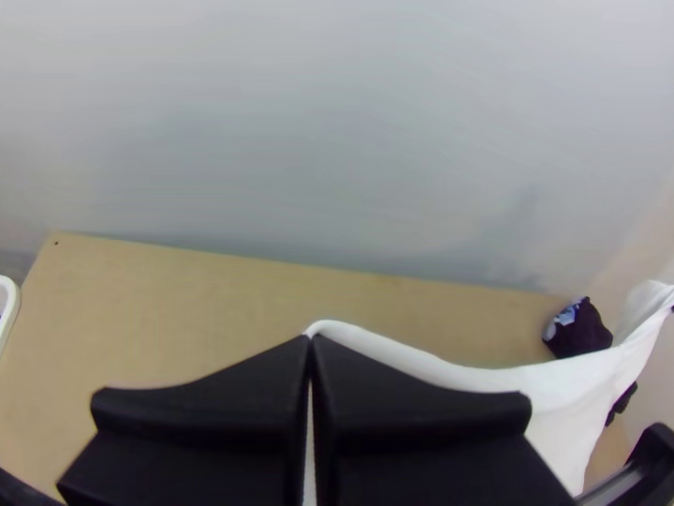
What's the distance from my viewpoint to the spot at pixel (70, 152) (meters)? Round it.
0.32
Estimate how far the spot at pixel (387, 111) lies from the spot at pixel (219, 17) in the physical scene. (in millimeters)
242
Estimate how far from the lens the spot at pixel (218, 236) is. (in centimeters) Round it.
48
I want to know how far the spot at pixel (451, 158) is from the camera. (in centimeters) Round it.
47
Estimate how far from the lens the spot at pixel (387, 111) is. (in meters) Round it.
0.40
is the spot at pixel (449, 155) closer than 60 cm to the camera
Yes.
